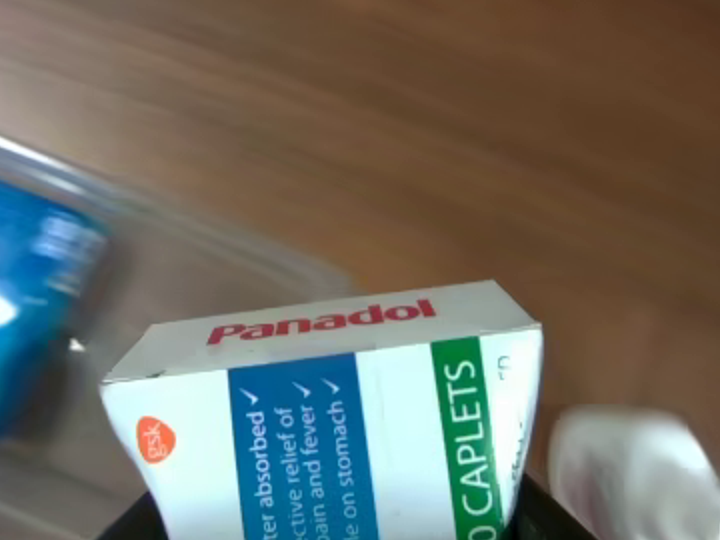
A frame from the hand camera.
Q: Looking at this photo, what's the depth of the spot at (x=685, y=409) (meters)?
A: Around 0.322 m.
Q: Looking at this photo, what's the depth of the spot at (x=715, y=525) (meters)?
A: Around 0.185 m.
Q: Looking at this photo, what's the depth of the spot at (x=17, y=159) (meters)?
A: Around 0.336 m.
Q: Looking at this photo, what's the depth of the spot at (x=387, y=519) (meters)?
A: Around 0.073 m.
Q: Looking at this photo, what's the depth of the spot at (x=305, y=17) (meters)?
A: Around 0.359 m.
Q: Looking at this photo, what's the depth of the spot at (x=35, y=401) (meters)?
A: Around 0.313 m.
